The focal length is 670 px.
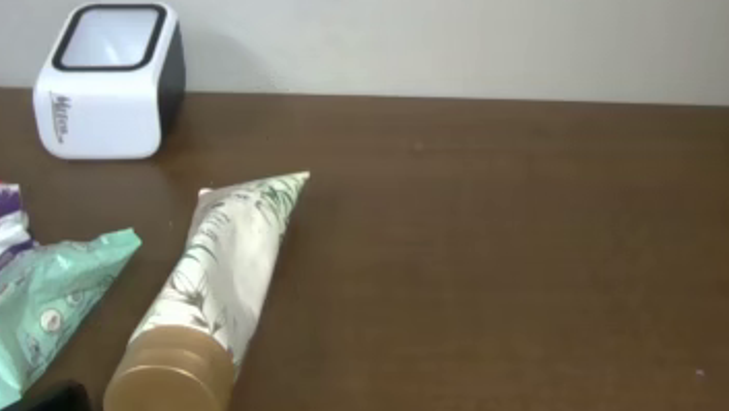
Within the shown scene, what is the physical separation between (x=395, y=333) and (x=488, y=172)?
18.9 cm

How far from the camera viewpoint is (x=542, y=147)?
0.537 meters

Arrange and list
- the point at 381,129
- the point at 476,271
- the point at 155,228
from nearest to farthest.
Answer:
the point at 476,271 < the point at 155,228 < the point at 381,129

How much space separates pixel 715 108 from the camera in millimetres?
598

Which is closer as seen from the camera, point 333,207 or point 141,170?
point 333,207

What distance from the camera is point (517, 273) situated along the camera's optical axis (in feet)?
1.308

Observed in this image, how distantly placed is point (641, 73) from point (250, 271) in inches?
16.55

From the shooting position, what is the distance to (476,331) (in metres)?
0.356

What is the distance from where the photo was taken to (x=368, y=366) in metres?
0.339

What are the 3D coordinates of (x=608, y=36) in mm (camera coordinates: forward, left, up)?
(578, -219, 152)

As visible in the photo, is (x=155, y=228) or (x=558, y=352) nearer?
(x=558, y=352)

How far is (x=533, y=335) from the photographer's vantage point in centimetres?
35.3

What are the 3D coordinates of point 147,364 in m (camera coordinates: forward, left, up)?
(0.279, 0.086, -0.063)

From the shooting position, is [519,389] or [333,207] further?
[333,207]

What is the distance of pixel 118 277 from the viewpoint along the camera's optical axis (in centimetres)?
40.6

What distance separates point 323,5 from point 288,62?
0.065 m

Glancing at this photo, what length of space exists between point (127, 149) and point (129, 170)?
0.017 meters

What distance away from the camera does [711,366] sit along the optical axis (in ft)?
1.077

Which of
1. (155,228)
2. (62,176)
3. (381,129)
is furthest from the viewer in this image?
(381,129)

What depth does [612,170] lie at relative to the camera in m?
0.504

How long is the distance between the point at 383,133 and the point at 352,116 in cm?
4.3

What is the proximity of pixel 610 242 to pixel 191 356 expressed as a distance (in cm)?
26.9

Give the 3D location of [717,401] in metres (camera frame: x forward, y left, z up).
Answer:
(0.310, -0.169, -0.094)
